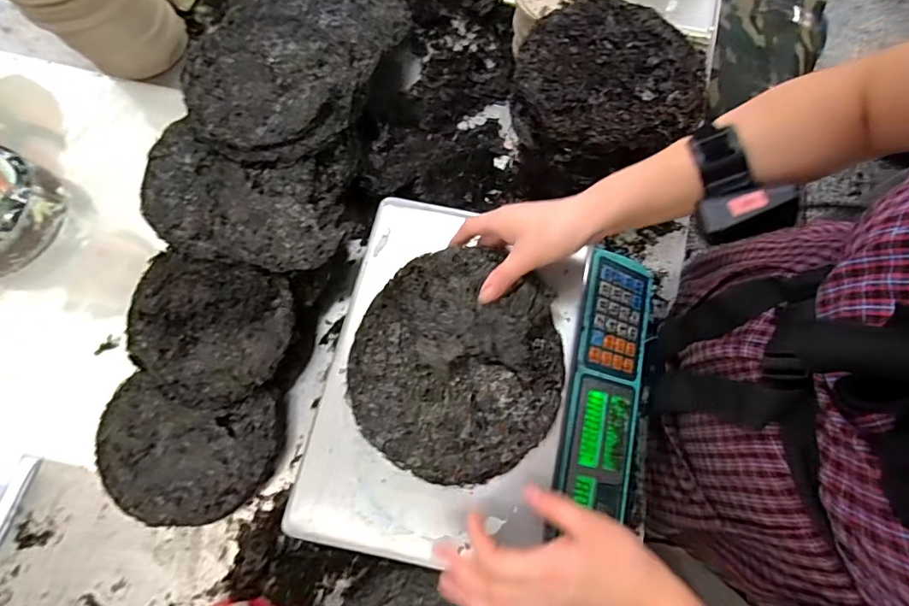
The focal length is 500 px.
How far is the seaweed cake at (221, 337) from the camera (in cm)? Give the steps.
Edge pixels: (126, 327), (295, 327)
Real span: about 20.0 cm
Span in pixels = 295 - 126 = 169 px
Depth = focal length * real span / span in pixels = 500 * 20.0 / 169 = 59.2 cm
